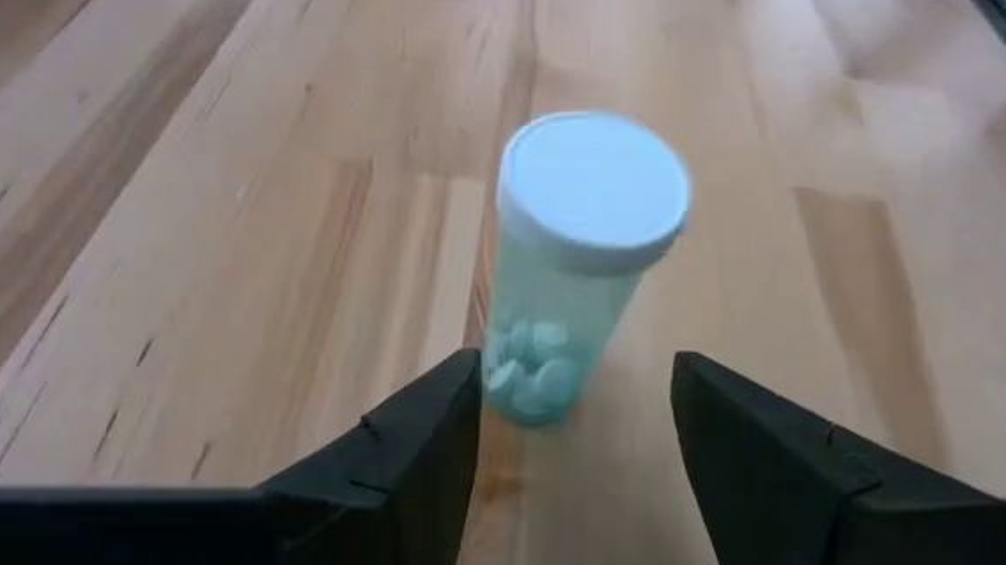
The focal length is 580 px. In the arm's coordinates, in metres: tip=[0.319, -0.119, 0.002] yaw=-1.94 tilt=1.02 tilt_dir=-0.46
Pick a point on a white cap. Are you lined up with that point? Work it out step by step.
White cap: pixel (595, 188)
Where the gripper would land if lowered straight down: (588, 378)
Offset right in the image ~ -0.009 m
Offset up in the image ~ 0.004 m
Image right, in the arm's axes = (cos(yaw), sin(yaw)) = (cos(-1.94), sin(-1.94)) = (-0.361, -0.933)
Image up, in the arm's axes = (-sin(yaw), cos(yaw)) = (0.933, -0.361)
Move = offset right * image right + offset up * image up = -0.009 * (-0.361, -0.933) + 0.004 * (0.933, -0.361) = (0.007, 0.007) m
Goal = tip + move = (0.319, -0.119) + (0.007, 0.007) = (0.326, -0.112) m
Distance to move = sqrt(0.007**2 + 0.007**2) = 0.010 m
Lined up (within 0.02 m)? 0.010 < 0.02, so yes
